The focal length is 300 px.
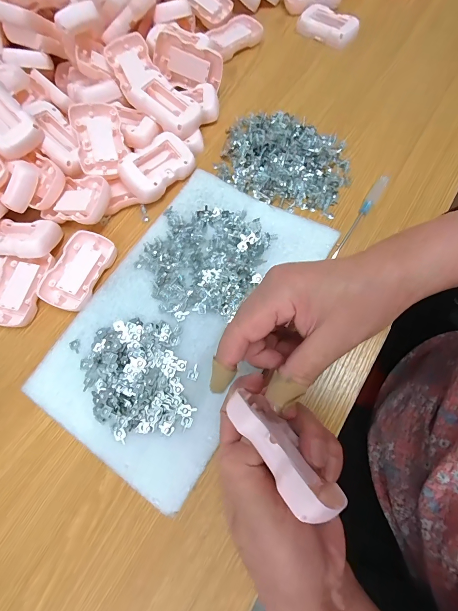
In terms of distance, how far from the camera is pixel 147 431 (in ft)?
0.850

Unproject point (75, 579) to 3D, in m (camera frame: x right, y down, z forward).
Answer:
(-0.123, 0.219, 0.237)

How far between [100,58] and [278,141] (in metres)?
0.273

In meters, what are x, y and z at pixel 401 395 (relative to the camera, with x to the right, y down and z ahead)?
(0.197, 0.103, 0.339)

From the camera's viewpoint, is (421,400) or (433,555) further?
(421,400)

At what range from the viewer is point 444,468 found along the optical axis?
0.237m

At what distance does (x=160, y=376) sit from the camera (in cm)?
27.4

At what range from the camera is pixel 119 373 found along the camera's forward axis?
275 millimetres

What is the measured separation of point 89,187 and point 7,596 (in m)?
0.383

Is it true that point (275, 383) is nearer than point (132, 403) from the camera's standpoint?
Yes

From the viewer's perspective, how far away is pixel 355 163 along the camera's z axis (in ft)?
1.159

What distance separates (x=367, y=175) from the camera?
347 millimetres

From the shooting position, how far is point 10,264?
1.077ft

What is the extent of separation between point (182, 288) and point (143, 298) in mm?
42

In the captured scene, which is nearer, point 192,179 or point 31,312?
point 31,312

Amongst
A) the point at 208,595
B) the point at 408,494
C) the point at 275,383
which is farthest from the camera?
the point at 408,494

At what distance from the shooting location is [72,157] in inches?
13.22

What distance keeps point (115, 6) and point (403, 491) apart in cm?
64.9

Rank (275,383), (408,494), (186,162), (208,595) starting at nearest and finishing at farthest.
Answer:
(275,383)
(208,595)
(408,494)
(186,162)

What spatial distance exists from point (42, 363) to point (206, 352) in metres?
0.161

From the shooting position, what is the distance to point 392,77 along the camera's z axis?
0.462m

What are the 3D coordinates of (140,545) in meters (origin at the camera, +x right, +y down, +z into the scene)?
(-0.072, 0.194, 0.239)

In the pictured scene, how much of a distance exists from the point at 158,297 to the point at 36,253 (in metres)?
0.142
